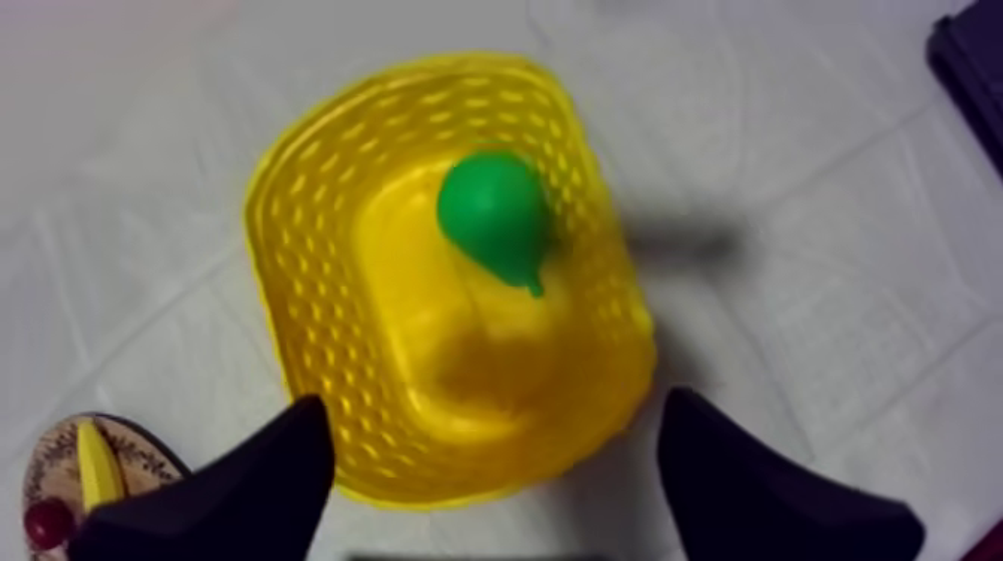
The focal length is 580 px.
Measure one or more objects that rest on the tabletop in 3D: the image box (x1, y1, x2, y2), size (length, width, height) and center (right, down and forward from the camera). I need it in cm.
1. yellow plastic basket: [246, 54, 655, 509], [21.4, 17.9, 9.9], [-2.7, 0.2, 31.9] cm

